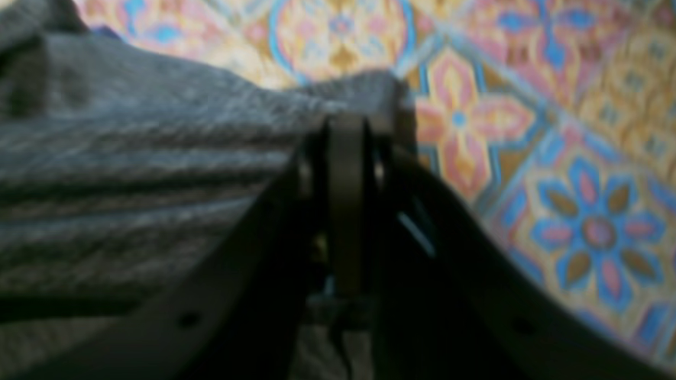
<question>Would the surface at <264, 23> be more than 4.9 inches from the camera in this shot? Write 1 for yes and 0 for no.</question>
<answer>1</answer>
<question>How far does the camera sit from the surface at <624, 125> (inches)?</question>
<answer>9.2 inches</answer>
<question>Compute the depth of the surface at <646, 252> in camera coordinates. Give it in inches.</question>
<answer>8.3 inches</answer>
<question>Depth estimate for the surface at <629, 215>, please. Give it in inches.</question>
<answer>8.5 inches</answer>
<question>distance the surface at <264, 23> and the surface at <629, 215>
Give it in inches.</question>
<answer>9.2 inches</answer>
